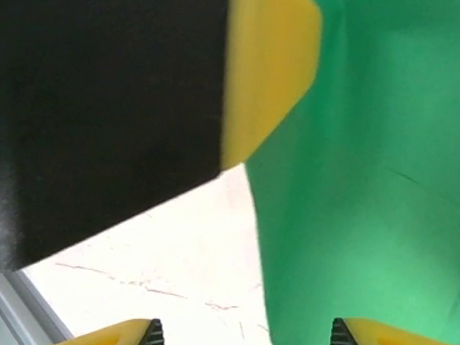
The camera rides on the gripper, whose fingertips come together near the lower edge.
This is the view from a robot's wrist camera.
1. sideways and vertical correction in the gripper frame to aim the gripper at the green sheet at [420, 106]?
4.0 cm right, then 3.3 cm up
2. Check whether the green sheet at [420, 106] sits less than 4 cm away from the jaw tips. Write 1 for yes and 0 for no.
0
